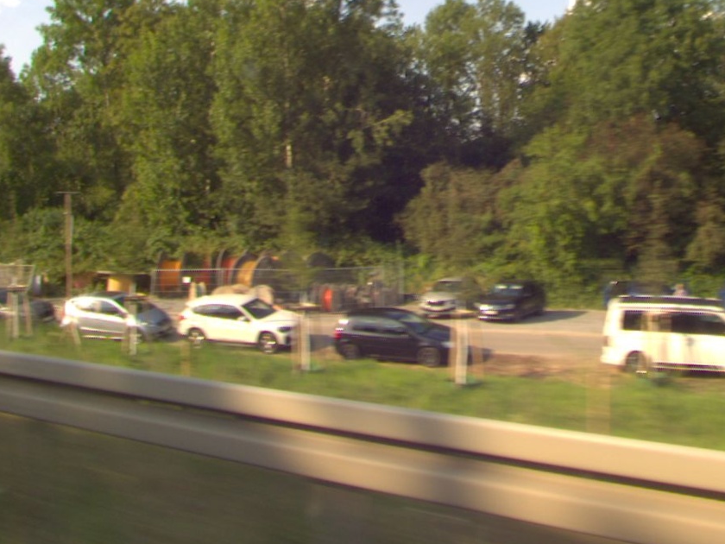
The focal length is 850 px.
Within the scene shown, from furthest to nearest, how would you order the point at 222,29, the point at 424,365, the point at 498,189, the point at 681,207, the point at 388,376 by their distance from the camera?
the point at 222,29
the point at 498,189
the point at 681,207
the point at 424,365
the point at 388,376

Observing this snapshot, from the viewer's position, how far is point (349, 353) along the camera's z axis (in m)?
26.7

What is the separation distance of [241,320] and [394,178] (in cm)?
2245

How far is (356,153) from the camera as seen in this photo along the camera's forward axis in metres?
45.8

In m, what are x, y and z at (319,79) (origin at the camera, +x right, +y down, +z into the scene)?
(-2.34, -10.30, 46.99)

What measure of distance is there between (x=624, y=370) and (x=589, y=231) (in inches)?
598

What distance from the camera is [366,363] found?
76.3ft

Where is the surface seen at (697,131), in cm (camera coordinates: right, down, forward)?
(1983, -791, 4818)

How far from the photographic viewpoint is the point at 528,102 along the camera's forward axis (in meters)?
57.4

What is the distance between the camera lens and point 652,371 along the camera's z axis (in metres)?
22.1

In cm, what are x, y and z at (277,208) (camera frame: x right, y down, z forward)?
(-435, -320, 4433)

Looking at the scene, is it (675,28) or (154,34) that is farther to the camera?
(154,34)

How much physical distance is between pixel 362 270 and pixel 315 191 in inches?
185

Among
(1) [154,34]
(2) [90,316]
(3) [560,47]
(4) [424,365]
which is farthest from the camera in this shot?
(3) [560,47]

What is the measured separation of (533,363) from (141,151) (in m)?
34.3

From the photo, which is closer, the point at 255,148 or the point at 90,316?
the point at 90,316

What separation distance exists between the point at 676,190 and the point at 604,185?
3356 millimetres

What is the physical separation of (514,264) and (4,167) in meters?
32.7

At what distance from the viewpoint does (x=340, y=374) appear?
22.0m

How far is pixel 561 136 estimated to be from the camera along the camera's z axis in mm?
45969

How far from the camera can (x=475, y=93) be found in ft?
227

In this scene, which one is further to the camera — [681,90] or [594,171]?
[681,90]

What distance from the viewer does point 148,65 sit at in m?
47.2
